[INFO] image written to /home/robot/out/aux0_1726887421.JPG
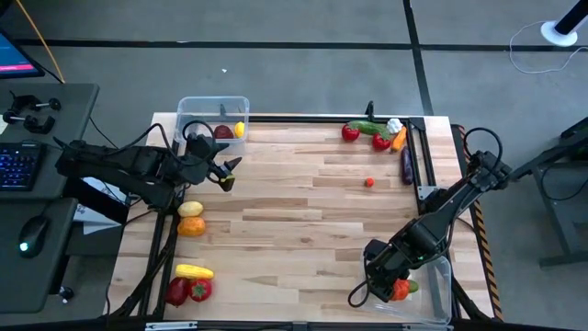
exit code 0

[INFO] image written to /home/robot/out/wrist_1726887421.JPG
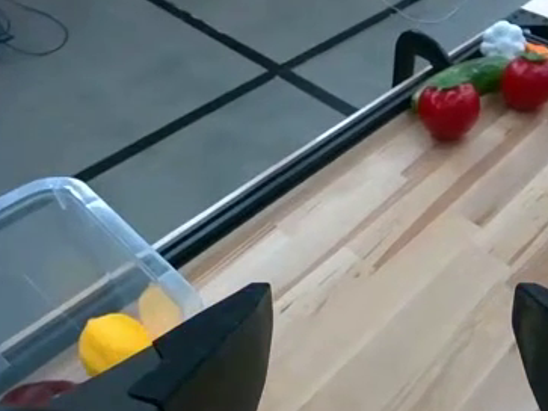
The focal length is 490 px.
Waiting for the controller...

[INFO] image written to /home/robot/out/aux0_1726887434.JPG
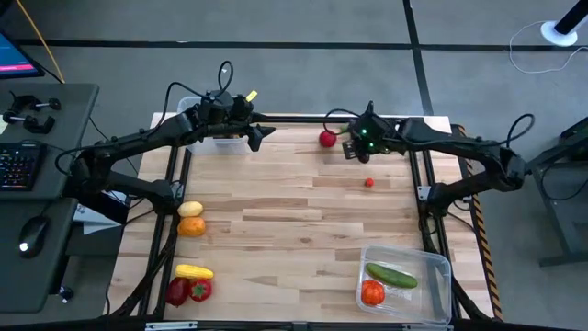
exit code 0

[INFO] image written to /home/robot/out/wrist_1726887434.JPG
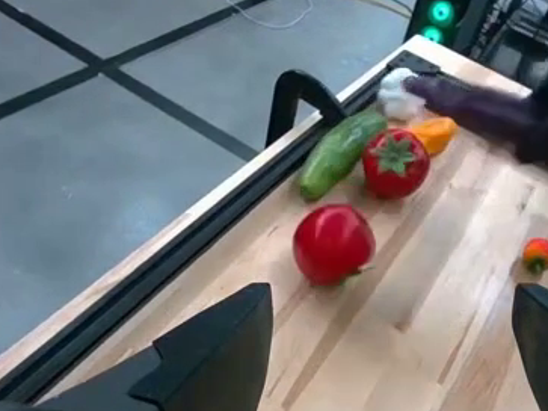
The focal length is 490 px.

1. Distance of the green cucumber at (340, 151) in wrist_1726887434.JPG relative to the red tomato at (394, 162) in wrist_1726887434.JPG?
5.9cm
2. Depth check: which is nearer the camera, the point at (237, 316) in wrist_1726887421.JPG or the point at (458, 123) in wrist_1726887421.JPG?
the point at (237, 316) in wrist_1726887421.JPG
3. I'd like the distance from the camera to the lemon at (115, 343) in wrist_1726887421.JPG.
38.5cm
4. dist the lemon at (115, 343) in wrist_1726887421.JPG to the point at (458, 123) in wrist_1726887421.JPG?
41.0cm
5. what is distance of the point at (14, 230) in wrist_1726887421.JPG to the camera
36.5cm
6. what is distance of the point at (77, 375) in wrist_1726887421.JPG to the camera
42.2cm
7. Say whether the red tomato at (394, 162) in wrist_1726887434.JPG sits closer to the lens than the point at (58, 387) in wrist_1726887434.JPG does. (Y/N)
N
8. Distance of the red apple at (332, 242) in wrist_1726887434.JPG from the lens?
39.6cm
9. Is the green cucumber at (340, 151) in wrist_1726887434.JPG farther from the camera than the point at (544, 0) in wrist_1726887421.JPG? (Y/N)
N
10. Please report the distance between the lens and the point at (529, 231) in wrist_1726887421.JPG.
45.7cm
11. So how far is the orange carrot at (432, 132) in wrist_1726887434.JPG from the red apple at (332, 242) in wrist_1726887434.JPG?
23.9cm
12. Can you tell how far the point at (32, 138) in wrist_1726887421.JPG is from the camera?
215.9cm
